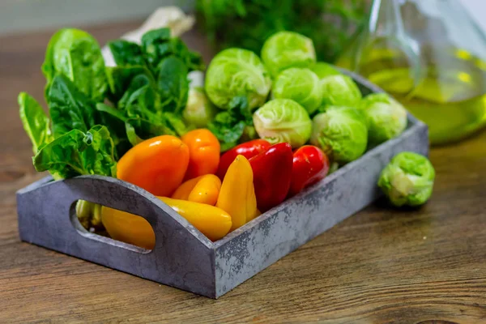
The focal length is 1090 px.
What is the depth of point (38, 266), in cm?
73.8
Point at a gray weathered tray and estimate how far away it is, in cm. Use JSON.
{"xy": [185, 240], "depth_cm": 67.8}
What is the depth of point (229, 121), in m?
0.790
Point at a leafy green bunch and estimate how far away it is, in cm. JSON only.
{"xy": [98, 87], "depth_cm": 78.6}
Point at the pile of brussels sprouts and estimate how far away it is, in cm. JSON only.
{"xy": [301, 102], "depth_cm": 79.2}
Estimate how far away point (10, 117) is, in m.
1.059
